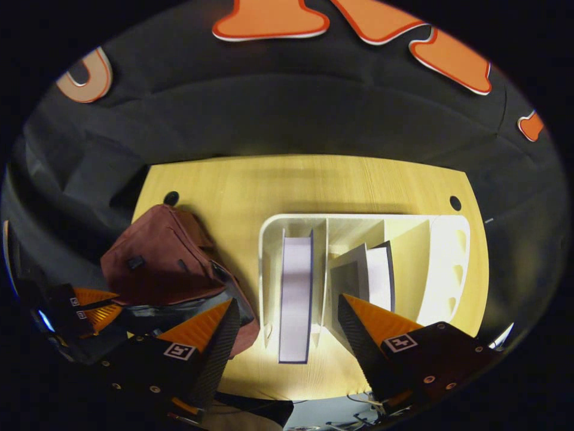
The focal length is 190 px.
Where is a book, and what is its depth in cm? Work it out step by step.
Location: (295, 287)
Endpoints: (280, 296), (312, 297)
Span in the image = sqrt((312 - 280)^2 + (297 - 296)^2) = 32 px
Physical span: about 2.9 cm
Depth = focal length * physical span / span in the image = 190 * 2.9 / 32 = 17.2 cm
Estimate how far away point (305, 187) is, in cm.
46.6
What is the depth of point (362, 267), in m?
0.19
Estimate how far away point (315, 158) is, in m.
0.49
